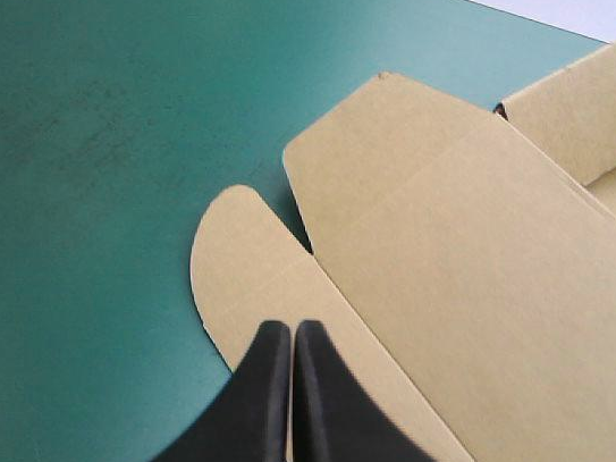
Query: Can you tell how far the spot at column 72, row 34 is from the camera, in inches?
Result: about 23 in
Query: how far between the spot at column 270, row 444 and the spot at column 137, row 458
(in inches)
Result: about 13 in
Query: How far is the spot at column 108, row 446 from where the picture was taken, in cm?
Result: about 37 cm
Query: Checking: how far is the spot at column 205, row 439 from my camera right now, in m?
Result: about 0.08 m
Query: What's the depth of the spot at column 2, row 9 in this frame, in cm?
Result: about 59 cm
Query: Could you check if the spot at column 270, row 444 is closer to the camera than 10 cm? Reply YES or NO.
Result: YES
